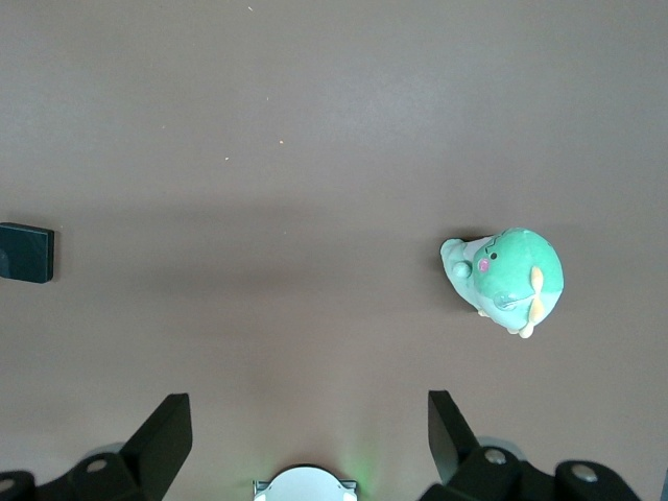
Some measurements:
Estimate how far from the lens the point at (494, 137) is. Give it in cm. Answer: Approximately 58.8 centimetres.
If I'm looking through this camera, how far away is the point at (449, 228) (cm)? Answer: Approximately 62.2 centimetres.
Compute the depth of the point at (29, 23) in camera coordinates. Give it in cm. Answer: Approximately 53.7 centimetres.
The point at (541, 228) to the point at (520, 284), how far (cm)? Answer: Approximately 21.1 centimetres.
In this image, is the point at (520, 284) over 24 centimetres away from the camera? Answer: Yep.
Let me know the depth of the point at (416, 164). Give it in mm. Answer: Approximately 596 millimetres.
